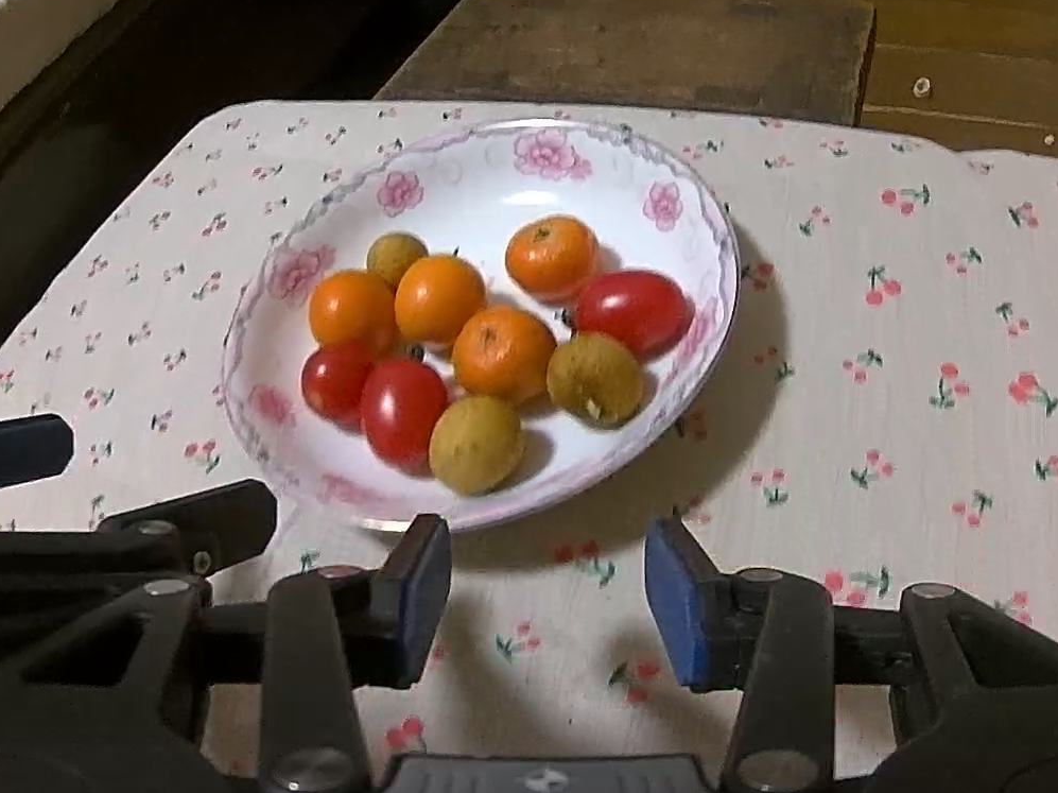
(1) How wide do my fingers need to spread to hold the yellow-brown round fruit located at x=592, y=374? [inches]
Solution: 1.2 inches.
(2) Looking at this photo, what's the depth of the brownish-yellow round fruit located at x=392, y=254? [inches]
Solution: 11.9 inches.
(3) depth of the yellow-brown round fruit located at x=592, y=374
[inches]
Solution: 9.5 inches.
